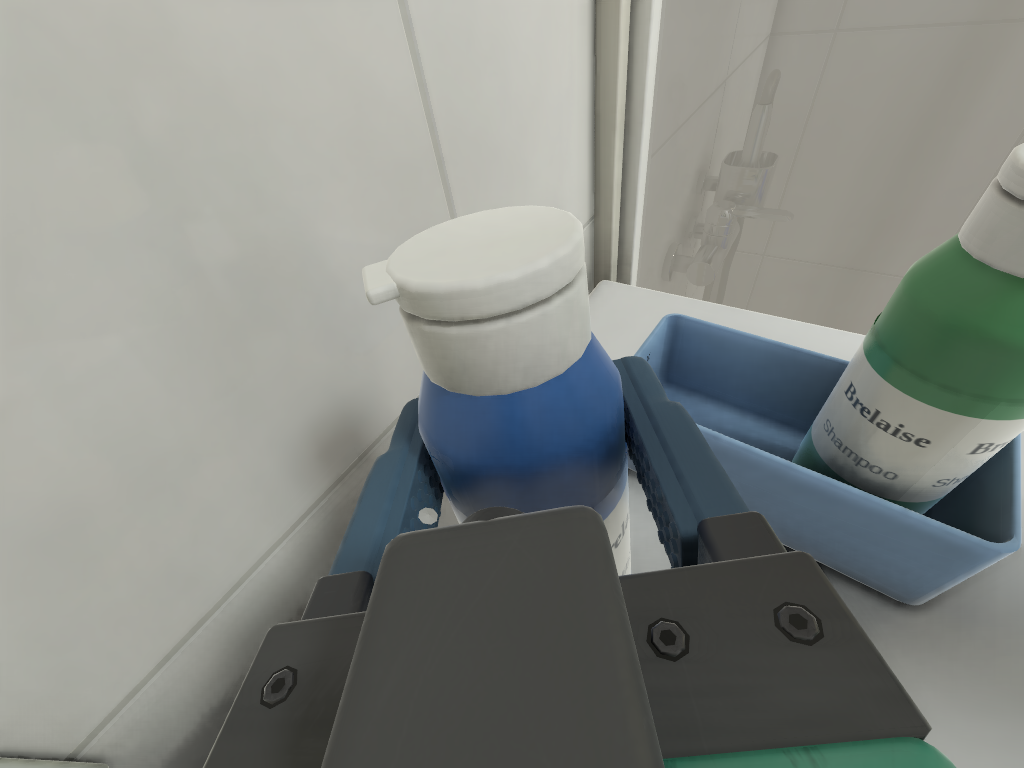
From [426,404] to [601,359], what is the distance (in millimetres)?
39

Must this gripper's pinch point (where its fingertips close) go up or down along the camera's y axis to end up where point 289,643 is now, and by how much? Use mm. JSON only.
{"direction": "down", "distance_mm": 31}

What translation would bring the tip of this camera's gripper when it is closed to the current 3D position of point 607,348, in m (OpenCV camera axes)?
(0.068, -0.032, 0.192)

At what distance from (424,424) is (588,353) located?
0.128 feet

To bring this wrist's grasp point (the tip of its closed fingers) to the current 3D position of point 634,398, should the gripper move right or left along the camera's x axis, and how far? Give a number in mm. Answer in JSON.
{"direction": "right", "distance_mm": 25}

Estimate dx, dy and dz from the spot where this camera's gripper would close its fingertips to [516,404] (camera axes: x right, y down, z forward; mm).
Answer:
(-3, -1, -48)

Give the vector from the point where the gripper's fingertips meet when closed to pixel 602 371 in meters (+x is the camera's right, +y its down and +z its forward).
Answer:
(0.015, -0.008, -0.038)

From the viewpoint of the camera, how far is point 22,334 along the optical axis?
0.358ft

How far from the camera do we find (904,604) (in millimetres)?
184

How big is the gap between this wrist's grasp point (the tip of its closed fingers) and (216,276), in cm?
11.3

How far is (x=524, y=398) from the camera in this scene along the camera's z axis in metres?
0.080

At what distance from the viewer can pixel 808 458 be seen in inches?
7.51

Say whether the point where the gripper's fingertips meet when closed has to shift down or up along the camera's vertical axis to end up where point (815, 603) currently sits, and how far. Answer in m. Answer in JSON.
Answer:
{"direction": "down", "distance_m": 0.020}

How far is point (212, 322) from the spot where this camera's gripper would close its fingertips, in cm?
11.2

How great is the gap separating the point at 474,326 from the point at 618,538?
0.248 feet

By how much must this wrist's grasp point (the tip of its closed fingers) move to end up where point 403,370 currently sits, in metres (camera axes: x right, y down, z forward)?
(-0.064, -0.013, 0.107)

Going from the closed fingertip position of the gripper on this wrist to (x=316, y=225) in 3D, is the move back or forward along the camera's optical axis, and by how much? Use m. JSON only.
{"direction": "forward", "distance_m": 0.039}

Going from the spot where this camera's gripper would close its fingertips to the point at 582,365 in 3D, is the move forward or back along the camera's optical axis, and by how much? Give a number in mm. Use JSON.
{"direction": "back", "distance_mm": 44}

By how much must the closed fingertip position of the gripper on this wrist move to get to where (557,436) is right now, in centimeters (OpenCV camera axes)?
(0.5, 0.5, -4.6)

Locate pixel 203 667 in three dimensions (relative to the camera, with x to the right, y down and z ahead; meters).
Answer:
(-0.136, 0.125, 0.186)
